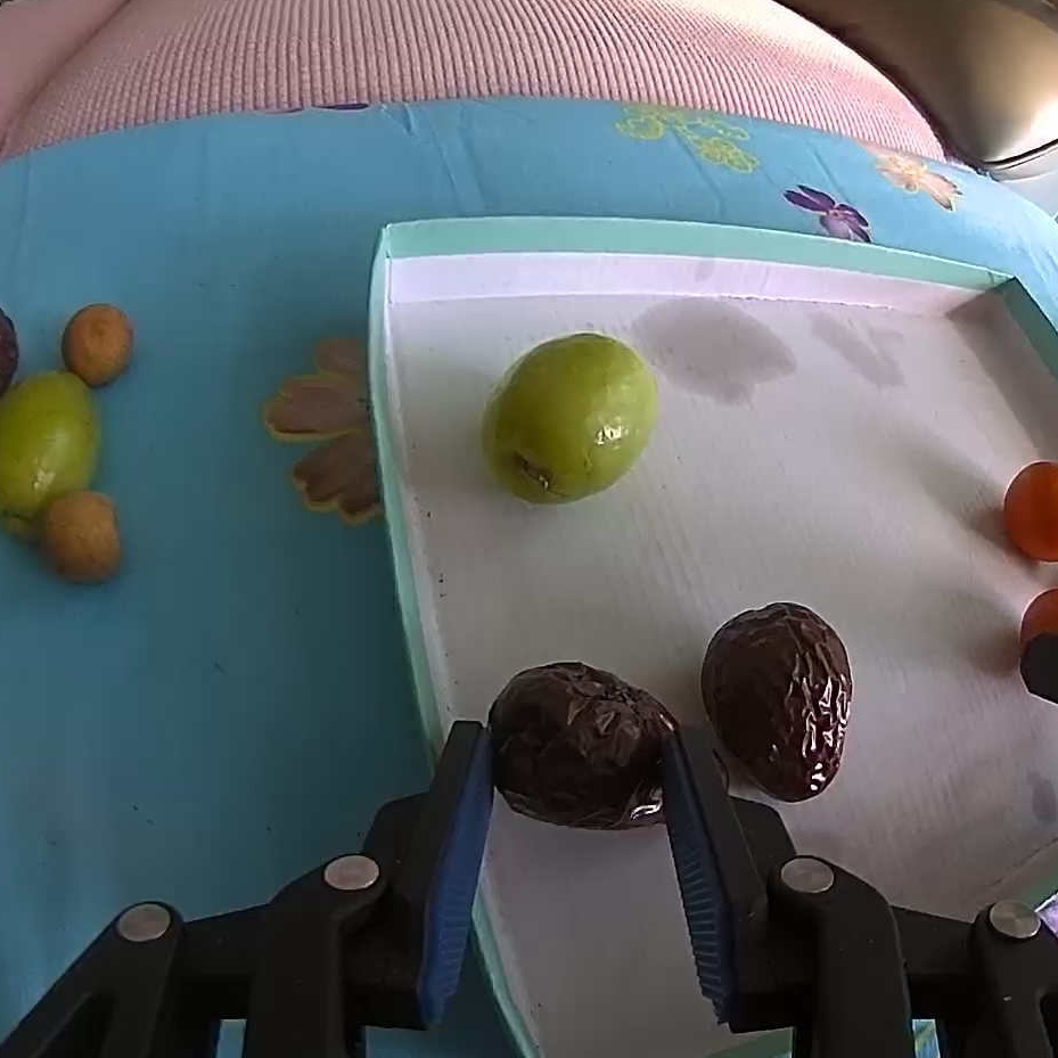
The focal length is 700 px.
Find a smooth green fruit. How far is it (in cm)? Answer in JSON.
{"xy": [566, 426], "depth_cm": 15.8}
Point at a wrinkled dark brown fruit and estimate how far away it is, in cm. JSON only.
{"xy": [774, 667], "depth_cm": 14.3}
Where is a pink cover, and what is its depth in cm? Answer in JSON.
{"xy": [363, 19], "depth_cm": 33.7}
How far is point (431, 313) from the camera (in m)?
0.21
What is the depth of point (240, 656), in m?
0.15
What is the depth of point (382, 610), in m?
0.17
